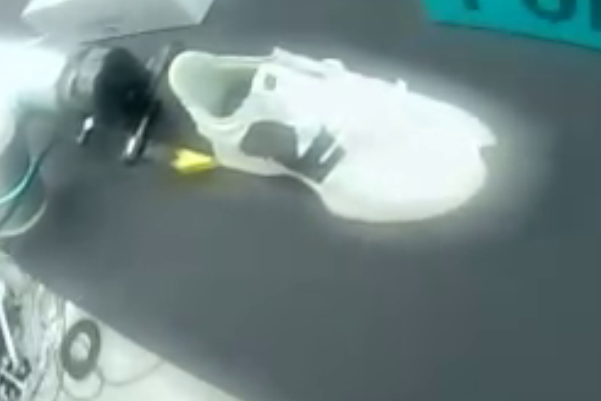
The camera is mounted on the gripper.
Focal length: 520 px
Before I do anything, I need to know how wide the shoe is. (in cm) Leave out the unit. 9.6
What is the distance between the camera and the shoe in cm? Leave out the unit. 36.6
